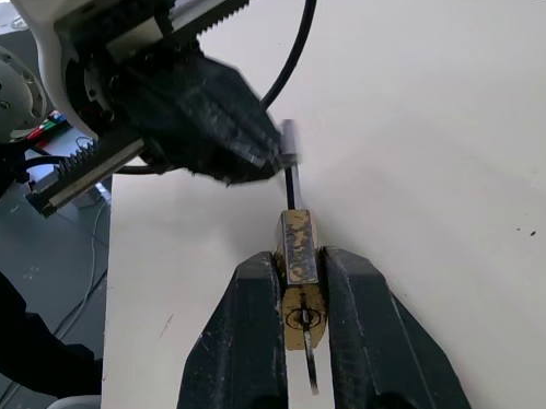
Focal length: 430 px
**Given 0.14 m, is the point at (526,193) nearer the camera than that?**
no

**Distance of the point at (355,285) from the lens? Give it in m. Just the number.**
0.076

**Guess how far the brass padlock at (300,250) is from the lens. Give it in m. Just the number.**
0.094

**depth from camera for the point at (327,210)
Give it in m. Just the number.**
0.241

